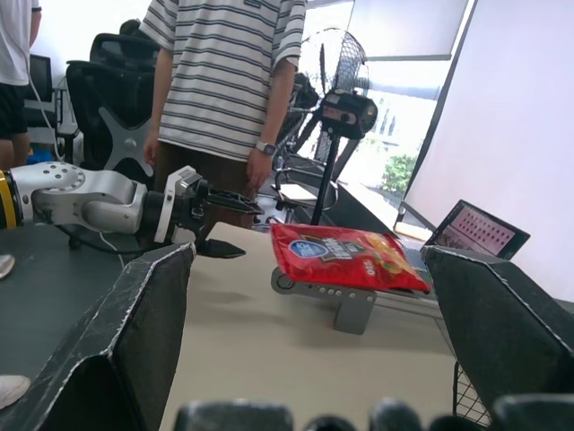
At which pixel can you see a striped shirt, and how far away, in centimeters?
<225, 81>, 103.0 cm
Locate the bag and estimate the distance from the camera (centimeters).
<345, 256>, 45.1 cm
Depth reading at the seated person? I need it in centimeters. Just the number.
no seated person in view
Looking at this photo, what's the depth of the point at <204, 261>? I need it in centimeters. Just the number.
53.5
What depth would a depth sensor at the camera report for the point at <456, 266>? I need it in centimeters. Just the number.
8.8
